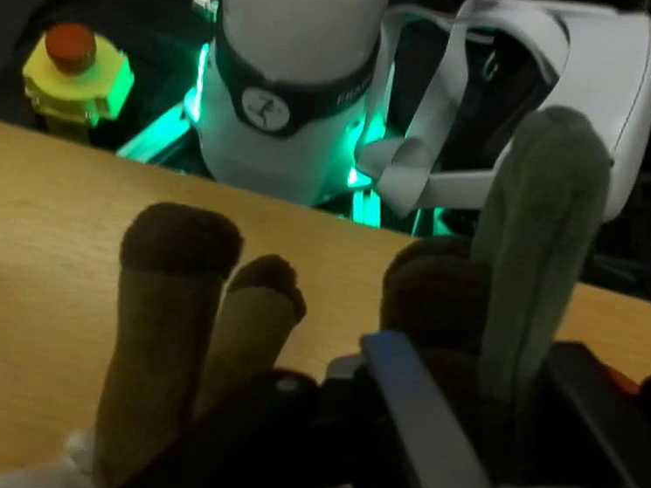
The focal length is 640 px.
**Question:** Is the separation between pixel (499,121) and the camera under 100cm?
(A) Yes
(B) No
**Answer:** A

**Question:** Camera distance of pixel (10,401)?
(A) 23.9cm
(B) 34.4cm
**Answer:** B

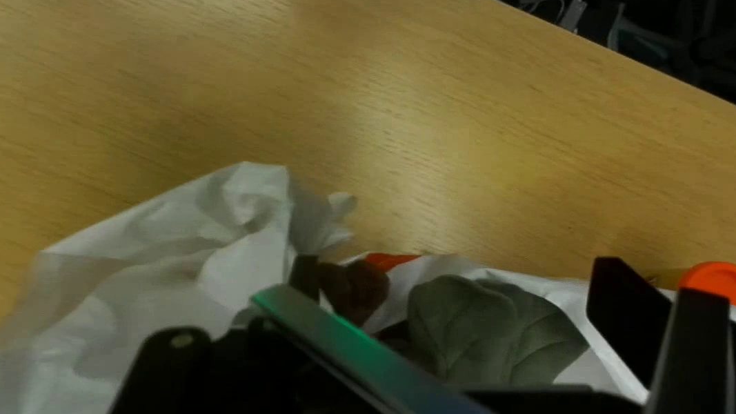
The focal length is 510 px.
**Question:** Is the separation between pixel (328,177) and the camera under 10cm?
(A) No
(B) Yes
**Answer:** A

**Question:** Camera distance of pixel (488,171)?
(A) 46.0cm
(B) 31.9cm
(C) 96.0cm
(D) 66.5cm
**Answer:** B

